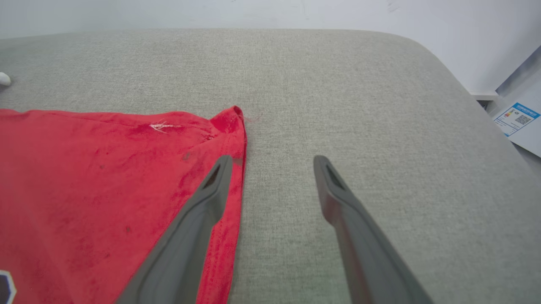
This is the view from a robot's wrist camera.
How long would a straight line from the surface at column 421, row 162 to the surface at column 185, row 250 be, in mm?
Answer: 199
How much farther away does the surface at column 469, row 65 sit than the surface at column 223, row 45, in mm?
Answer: 306
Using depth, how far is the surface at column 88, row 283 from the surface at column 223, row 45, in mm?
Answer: 283
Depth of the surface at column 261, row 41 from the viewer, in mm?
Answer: 295
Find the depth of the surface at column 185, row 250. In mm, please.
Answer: 63
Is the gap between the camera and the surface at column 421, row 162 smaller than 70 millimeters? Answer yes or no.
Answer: no
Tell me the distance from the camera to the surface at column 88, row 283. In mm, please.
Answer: 120
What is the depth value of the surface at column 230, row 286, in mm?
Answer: 126
